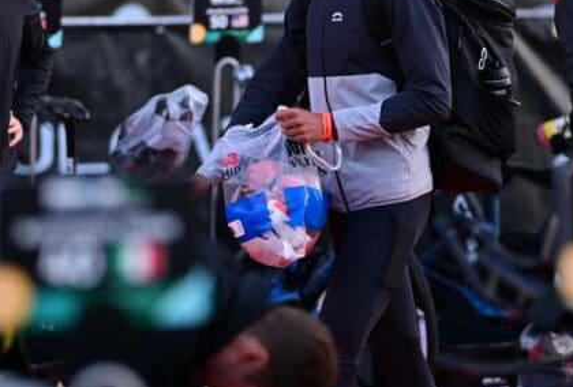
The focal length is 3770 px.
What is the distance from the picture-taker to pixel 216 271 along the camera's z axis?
8.62 m

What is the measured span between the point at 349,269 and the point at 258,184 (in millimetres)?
537

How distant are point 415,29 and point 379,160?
19.5 inches

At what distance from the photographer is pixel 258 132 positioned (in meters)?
12.1

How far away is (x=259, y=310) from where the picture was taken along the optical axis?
28.7ft

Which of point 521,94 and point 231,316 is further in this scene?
point 521,94

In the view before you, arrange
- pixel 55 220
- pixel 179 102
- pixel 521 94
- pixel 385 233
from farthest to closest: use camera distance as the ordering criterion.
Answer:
pixel 521 94 > pixel 179 102 > pixel 385 233 > pixel 55 220

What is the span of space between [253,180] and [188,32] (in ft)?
14.9

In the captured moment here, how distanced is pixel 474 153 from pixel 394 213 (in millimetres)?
549

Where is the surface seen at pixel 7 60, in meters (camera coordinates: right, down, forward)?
(-0.93, -0.44, 12.55)

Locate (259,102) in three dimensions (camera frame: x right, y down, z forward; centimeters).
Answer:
(-9, -30, 1241)

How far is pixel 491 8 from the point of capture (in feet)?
39.8

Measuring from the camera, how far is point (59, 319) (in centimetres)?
807

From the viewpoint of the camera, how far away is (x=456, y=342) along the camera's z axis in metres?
16.0

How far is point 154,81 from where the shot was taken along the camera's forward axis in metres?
16.4

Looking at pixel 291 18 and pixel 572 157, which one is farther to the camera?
pixel 572 157

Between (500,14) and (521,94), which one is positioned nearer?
(500,14)

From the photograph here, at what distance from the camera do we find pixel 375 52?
1163 centimetres

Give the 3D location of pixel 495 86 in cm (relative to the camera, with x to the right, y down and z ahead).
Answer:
(67, -34, 1203)

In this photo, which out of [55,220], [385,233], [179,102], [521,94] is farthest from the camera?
[521,94]

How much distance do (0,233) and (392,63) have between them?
3.75m

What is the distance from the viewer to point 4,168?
41.7 ft

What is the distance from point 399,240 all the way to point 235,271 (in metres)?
2.65
